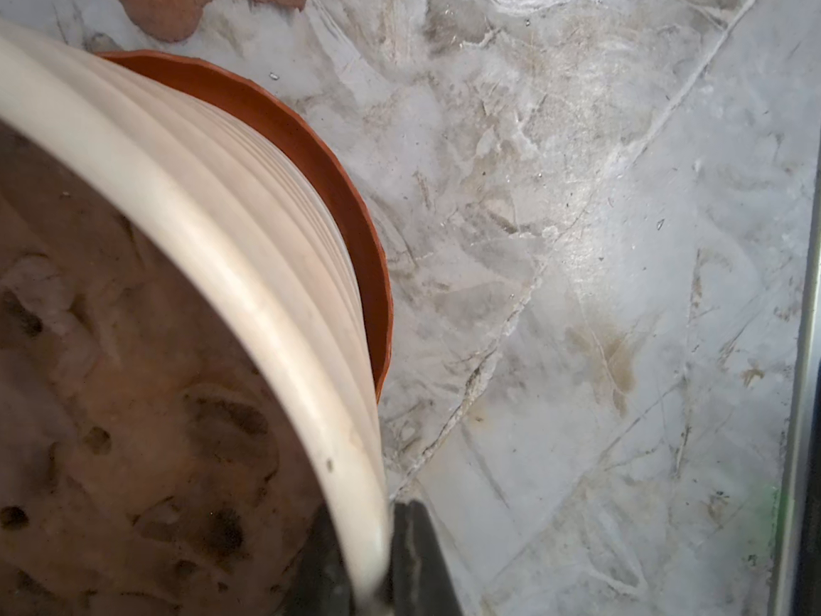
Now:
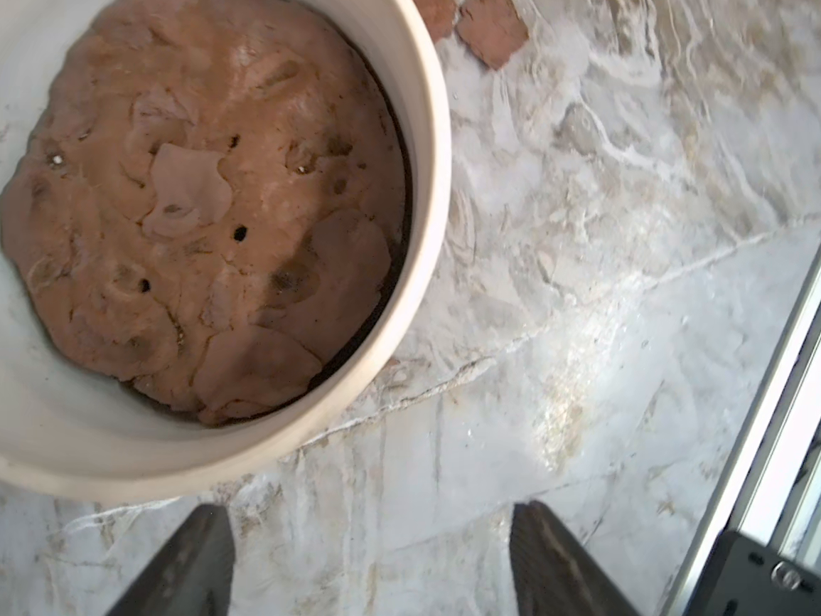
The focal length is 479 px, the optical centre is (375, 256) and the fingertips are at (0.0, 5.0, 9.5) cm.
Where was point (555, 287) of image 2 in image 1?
[526, 231]
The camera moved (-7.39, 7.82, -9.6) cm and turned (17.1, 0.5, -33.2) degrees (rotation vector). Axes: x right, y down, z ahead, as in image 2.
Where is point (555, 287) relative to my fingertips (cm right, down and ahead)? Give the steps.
Same point in image 1: (526, 231)
Lens distortion: small
With the camera's turn undone = (526, 231) rotated by (-17.1, -0.5, 33.2) degrees = (476, 460)
Parallax in y = 460 − 287 = 173 px
Pixels from centre = 460 − 256 = 204 px
Depth = (focal length × move down − pixels from centre × move ahead) ÷ parallax = (479 × 7.82 − 204 × (-9.6)) ÷ 173 = (3745.78 − (-1958.4)) ÷ 173 = 5704.18 ÷ 173 = 33.0 cm
Right of the camera ≈ 12.5 cm
Down from the camera ≈ 2.0 cm
Offset = (right, down, depth) − fingertips = (12.5, 2.0, 33.0) − (0.0, 5.0, 9.5) = (12.5, -3.0, 23.5) cm
Is that point where the fingertips would close? no
